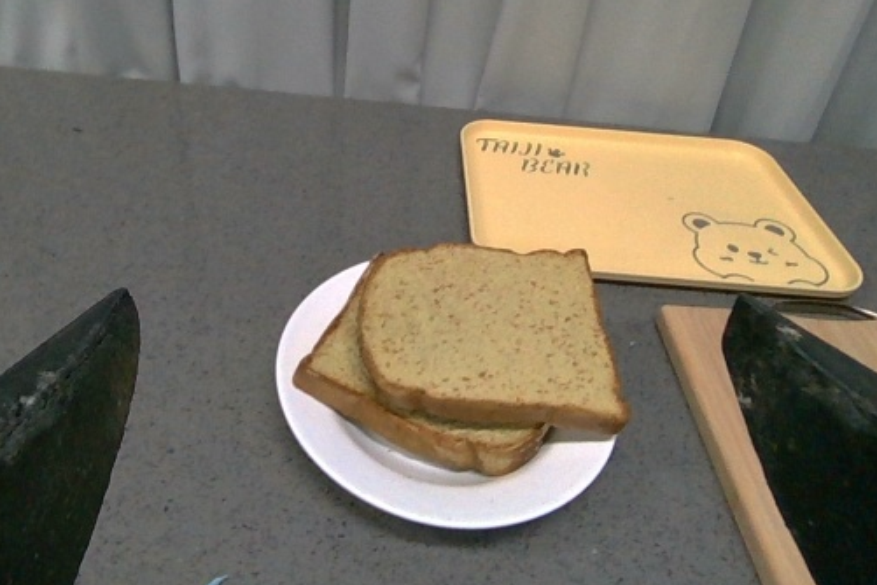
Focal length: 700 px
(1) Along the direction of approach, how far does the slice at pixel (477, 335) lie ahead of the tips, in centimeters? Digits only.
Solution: 21.6
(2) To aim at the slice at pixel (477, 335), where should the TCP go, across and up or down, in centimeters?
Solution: right 5.4, then down 19.7
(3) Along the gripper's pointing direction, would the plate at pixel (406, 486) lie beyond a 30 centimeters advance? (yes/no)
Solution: No.
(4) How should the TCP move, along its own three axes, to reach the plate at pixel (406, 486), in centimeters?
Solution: right 1.3, then down 24.1, then forward 15.3
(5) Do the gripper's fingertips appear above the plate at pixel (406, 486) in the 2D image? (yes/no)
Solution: Yes.
